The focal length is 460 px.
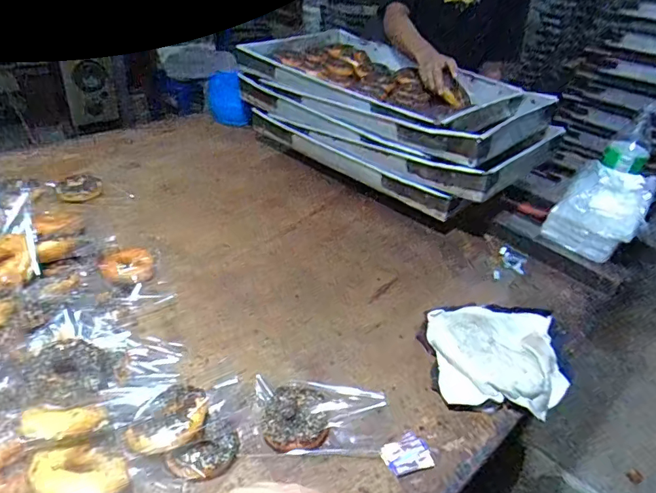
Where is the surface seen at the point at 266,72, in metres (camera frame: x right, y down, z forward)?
(-0.158, -0.443, 1.176)

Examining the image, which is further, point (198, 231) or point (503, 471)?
point (503, 471)

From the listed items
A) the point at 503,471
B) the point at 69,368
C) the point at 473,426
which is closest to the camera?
the point at 69,368

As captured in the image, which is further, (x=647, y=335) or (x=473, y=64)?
(x=647, y=335)

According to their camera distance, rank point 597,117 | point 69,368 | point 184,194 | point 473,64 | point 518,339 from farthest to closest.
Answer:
1. point 597,117
2. point 473,64
3. point 184,194
4. point 518,339
5. point 69,368

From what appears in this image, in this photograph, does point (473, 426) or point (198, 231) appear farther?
point (198, 231)

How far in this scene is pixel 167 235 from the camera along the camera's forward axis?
0.930 metres

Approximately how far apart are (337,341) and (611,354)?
4.991 feet

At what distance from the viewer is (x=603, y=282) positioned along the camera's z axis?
0.900 meters

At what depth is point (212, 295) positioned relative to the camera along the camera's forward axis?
0.804 m

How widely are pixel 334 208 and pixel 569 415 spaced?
1.330m

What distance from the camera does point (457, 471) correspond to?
58.5 centimetres

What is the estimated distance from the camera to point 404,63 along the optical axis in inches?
51.31

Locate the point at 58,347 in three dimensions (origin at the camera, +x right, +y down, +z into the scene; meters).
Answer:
(-0.336, 0.125, 0.576)

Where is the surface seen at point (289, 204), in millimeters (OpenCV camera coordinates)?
(-88, -95, 1058)

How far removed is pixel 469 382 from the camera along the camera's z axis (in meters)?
0.656

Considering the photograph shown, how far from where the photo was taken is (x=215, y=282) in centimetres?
82.9

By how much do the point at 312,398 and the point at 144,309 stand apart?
32.1cm

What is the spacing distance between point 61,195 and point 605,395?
1.895m

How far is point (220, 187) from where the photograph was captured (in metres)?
1.088

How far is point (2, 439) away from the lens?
0.530m

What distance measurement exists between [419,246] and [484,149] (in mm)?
228

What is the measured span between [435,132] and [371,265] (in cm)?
27.7
